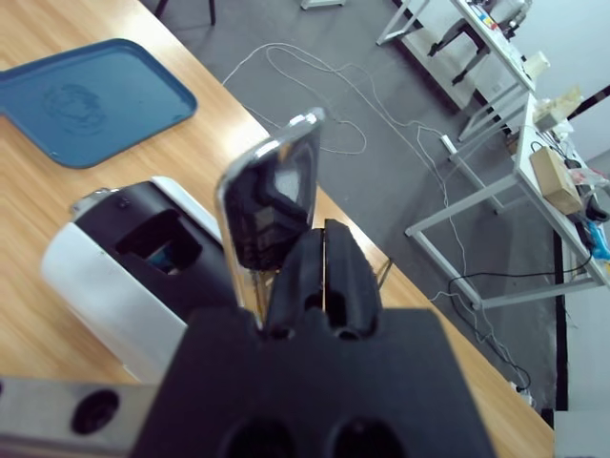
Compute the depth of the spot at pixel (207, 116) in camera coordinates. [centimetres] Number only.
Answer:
49.7
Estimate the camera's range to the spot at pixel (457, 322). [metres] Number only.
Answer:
1.811
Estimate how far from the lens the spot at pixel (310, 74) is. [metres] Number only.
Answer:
2.047
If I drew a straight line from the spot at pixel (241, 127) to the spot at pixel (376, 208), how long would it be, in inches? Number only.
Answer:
56.5
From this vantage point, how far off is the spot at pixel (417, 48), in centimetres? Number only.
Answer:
316.7
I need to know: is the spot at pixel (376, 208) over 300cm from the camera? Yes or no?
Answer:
No
